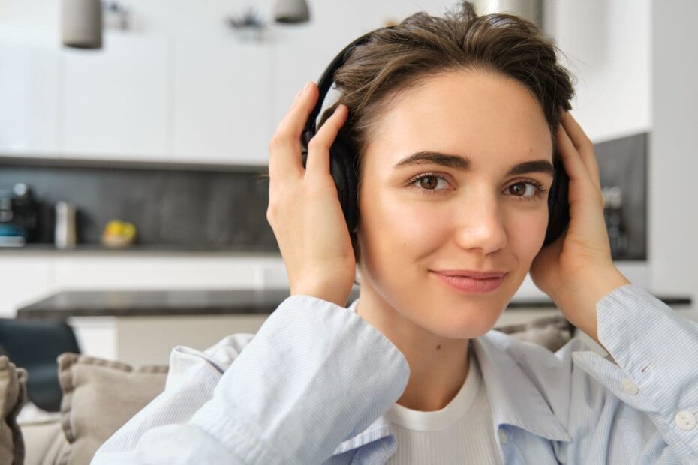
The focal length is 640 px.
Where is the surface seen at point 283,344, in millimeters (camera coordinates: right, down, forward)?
(-79, 134, 764)

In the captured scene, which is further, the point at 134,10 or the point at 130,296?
the point at 134,10

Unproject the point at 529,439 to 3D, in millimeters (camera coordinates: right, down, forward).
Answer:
(277, 319, 979)

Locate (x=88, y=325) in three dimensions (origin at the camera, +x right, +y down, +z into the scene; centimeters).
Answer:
(-173, 62, 422)

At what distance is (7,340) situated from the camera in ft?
7.87

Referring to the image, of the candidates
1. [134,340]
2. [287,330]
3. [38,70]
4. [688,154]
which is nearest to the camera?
[287,330]

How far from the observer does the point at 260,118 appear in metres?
4.72

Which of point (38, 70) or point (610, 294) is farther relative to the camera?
point (38, 70)

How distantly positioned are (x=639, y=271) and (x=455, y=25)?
96.5 inches

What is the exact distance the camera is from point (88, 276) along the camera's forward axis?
4340mm

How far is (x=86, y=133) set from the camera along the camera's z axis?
4516mm

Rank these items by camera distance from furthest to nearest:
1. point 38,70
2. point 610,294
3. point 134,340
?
1. point 38,70
2. point 134,340
3. point 610,294

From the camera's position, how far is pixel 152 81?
456 centimetres

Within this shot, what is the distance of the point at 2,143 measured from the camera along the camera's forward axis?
446cm

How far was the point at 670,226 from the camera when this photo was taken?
3.21m

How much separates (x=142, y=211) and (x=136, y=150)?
2.18ft

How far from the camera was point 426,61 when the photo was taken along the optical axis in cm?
94

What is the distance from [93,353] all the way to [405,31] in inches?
153

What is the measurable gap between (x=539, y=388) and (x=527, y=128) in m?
0.46

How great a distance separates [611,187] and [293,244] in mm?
3048

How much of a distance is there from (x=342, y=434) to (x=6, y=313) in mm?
4141

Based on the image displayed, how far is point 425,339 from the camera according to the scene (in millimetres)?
1021

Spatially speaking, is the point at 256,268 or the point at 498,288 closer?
the point at 498,288
